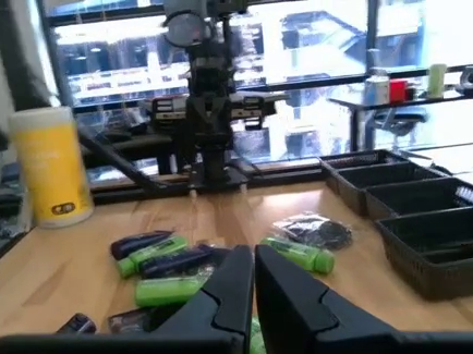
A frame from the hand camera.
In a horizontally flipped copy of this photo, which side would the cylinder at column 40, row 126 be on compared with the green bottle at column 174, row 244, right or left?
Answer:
right
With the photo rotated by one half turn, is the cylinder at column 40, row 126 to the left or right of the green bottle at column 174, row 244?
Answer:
right
